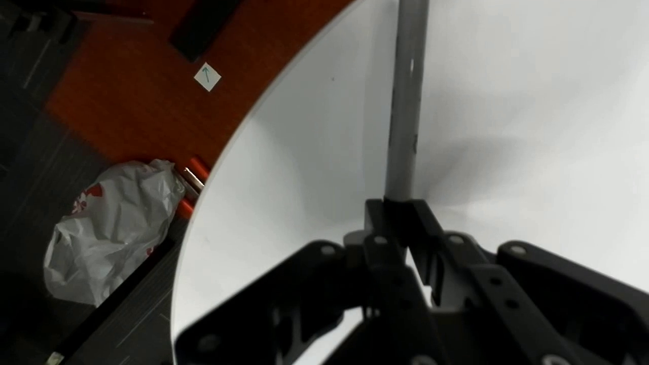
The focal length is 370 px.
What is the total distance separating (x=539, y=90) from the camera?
16.4cm

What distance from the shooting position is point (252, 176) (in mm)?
193

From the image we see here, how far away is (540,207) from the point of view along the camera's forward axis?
0.184 m

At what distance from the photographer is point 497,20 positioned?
0.156 m

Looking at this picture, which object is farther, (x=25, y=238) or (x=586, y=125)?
(x=25, y=238)

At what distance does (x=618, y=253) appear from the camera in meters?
0.189

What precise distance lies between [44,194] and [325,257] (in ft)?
4.176

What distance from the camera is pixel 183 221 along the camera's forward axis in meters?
1.071

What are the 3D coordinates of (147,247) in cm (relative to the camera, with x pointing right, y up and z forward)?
(-46.4, -16.5, 96.5)

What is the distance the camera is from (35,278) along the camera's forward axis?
3.966 ft

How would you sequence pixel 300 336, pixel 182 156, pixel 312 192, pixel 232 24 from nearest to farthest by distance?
1. pixel 300 336
2. pixel 312 192
3. pixel 232 24
4. pixel 182 156

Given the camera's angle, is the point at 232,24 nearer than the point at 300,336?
No

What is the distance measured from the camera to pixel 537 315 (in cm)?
8.4

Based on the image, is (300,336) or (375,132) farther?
(375,132)

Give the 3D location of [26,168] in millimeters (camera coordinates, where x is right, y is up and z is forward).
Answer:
(-856, 46, 1063)

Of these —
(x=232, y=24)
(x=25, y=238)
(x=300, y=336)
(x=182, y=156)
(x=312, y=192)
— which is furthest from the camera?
(x=25, y=238)

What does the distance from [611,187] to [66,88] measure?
1.142 metres

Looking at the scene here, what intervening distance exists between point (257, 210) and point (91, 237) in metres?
0.797

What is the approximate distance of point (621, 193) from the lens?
0.581 feet

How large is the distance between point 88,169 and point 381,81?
1100mm

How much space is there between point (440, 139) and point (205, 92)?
83.4 cm

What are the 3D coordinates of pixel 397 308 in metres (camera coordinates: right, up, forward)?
(0.017, -0.029, 0.087)

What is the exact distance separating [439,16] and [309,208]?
10.9 cm
